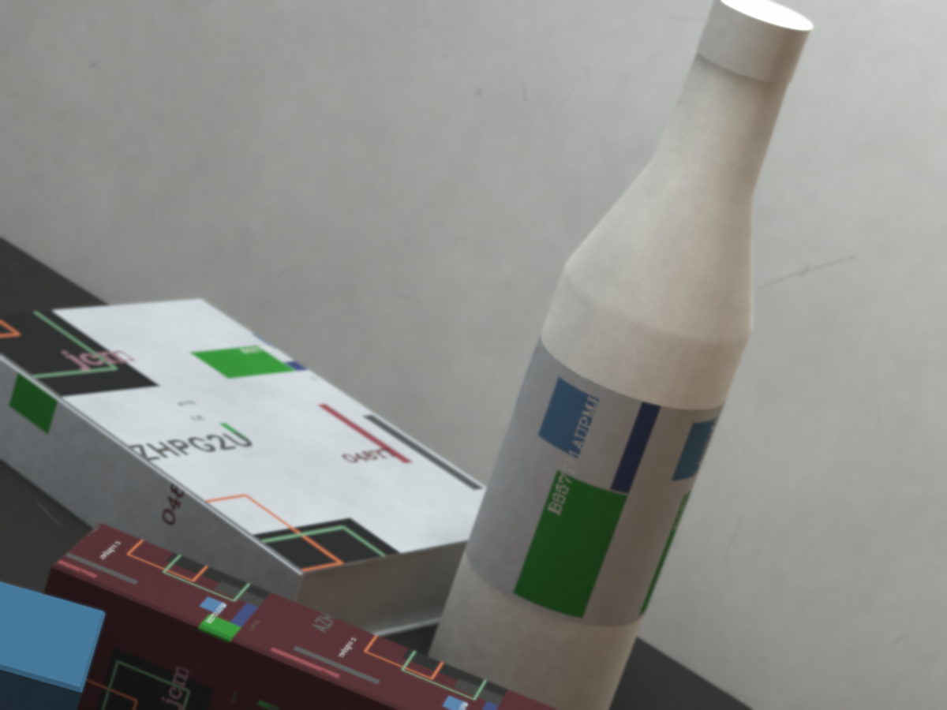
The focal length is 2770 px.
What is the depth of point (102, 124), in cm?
134.3
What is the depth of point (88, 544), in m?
0.769
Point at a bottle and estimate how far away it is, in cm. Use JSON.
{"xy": [625, 388], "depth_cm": 81.6}
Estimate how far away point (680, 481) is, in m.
0.836
